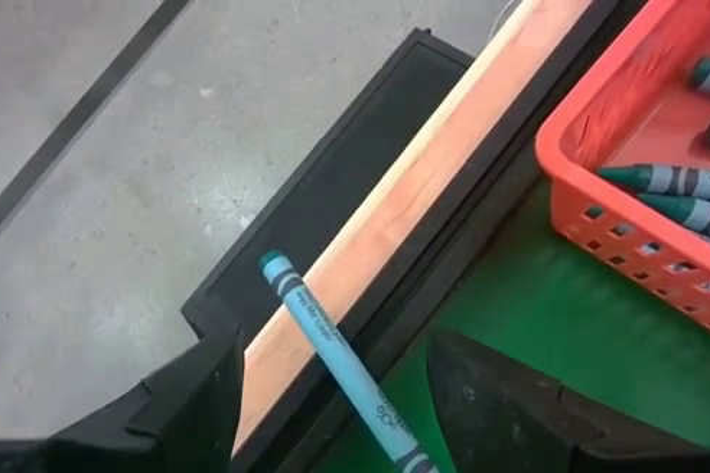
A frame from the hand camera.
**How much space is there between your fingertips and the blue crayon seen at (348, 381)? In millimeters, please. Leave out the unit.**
26

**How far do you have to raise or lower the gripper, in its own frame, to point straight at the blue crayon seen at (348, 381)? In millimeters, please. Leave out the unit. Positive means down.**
20

